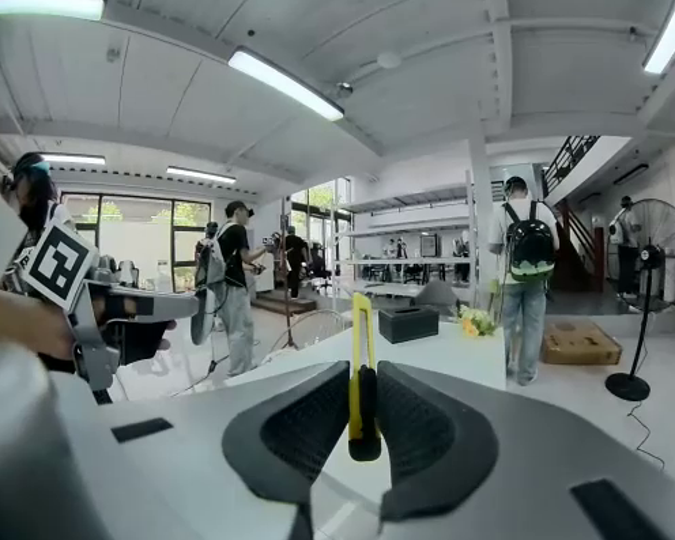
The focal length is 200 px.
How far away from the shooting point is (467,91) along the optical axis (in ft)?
5.14

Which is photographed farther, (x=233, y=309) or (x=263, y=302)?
(x=263, y=302)

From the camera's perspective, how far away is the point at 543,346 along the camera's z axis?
4.786 ft

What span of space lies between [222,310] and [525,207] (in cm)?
250.4

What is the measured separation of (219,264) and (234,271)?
0.424 feet

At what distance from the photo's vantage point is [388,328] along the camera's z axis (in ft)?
2.29

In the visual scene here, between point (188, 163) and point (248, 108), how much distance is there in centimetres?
214.8

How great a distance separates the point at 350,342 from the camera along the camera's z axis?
2.388 feet

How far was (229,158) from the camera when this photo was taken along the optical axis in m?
3.14

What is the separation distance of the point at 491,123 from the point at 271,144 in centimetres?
326.1

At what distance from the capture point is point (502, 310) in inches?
51.94

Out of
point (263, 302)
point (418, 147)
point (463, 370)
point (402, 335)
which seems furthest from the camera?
point (263, 302)

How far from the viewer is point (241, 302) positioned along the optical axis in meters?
1.61

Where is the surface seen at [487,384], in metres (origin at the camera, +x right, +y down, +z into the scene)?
(0.345, 0.276, 0.372)

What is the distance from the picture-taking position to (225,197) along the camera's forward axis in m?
4.92

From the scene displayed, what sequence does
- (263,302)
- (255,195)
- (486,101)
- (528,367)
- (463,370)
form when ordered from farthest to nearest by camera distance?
(255,195), (263,302), (486,101), (528,367), (463,370)

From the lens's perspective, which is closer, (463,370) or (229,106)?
(463,370)

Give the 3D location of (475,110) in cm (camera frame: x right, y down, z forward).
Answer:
(167.3, -203.8, 184.2)

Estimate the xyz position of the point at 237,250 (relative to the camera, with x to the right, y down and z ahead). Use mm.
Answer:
(-833, -155, 1659)

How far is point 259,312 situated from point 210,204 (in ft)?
10.09

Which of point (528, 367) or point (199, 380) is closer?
point (528, 367)

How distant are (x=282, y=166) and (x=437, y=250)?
3587 millimetres

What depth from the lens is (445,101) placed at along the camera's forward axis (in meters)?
1.81
